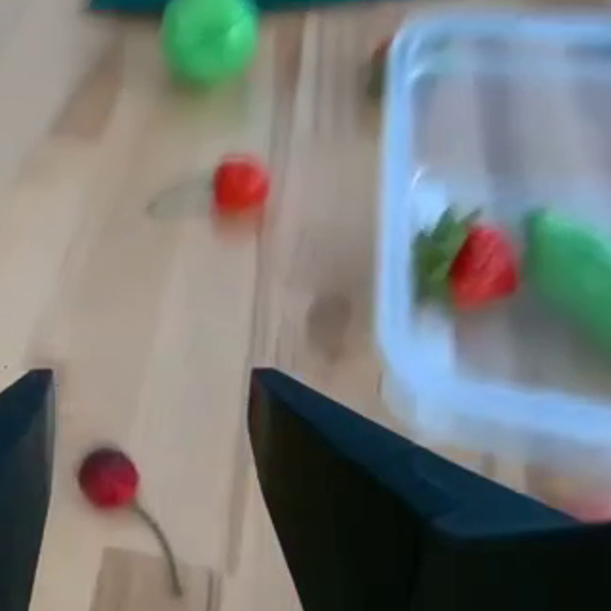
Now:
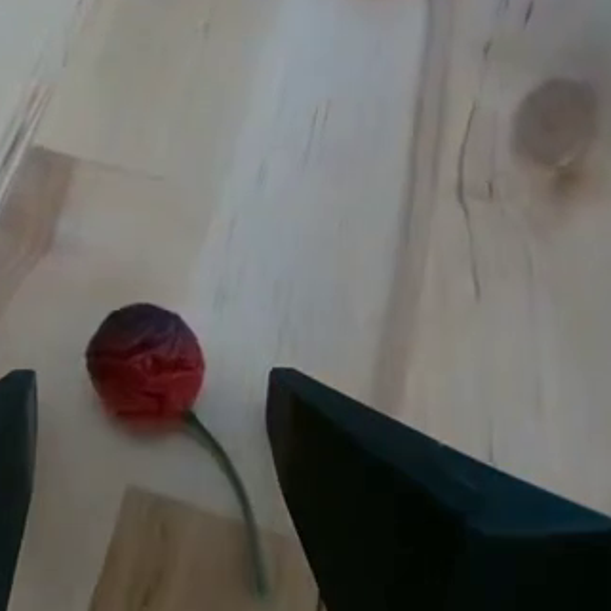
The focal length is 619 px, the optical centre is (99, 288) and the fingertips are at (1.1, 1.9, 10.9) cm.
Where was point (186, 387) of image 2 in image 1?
[131, 489]
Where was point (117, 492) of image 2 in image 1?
[98, 549]
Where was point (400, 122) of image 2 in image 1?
[242, 327]
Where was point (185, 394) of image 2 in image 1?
[131, 493]
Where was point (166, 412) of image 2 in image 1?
[122, 503]
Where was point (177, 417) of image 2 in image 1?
[128, 505]
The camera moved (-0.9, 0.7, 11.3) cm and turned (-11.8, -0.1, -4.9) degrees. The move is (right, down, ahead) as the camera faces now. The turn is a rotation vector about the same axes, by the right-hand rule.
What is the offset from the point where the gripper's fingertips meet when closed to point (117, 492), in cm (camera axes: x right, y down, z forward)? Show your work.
Same point in image 1: (98, 549)
Lens distortion: small
Without the rotation = (98, 549) rotated by (11.8, 0.1, 4.9) degrees = (83, 408)
Disparity in y = 408 − 492 = -84 px
Pixels from centre = 408 − 288 = 120 px
Depth = (focal length × move down − pixels from centre × move ahead) / disparity = (619 × 0.7 − 120 × 11.3) / (-84) = (433.3 − 1356) / (-84) = -922.7 / (-84) = 11.0 cm
Right of the camera = (x − centre x) × depth / focal length = (117 − 99) × 11.0 / 619 = 0.3 cm
Down from the camera = (y − centre y) × depth / focal length = (492 − 288) × 11.0 / 619 = 3.6 cm
Offset = (right, down, depth) − fingertips = (0.3, 3.6, 11.0) − (1.1, 1.9, 10.9) = (-0.8, 1.7, 0.1) cm
Would closing now pinch that exact spot? maybe
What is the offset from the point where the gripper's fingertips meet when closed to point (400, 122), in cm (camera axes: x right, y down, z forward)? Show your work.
Same point in image 1: (242, 327)
Lens distortion: small
Without the rotation = (242, 327) rotated by (11.8, 0.1, 4.9) degrees = (246, 211)
Disparity in x = 246 − 400 = -154 px
Pixels from centre = 246 − 99 = 147 px
Depth = (focal length × move right − pixels from centre × move ahead) / disparity = (619 × (-0.9) − 147 × 11.3) / (-154) = (-557.1 − 1661.1) / (-154) = -2218.2 / (-154) = 14.4 cm
Right of the camera = (x − centre x) × depth / focal length = (400 − 99) × 14.4 / 619 = 7.0 cm
Down from the camera = (y − centre y) × depth / focal length = (122 − 288) × 14.4 / 619 = -3.9 cm
Offset = (right, down, depth) − fingertips = (7.0, -3.9, 14.4) − (1.1, 1.9, 10.9) = (5.9, -5.8, 3.5) cm
Would closing now pinch that exact spot? no
